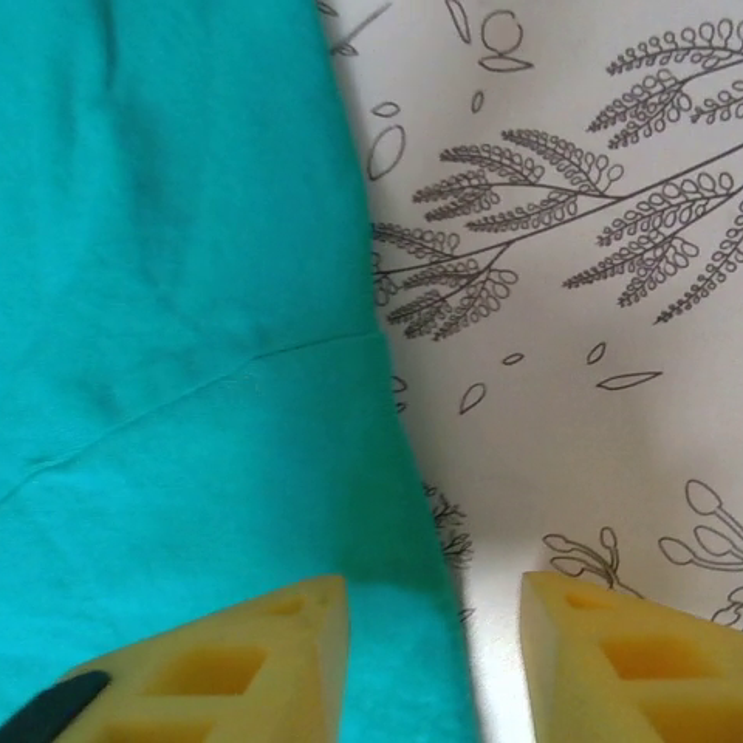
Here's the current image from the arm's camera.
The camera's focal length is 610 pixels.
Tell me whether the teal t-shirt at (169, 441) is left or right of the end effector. left
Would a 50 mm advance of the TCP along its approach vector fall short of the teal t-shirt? no
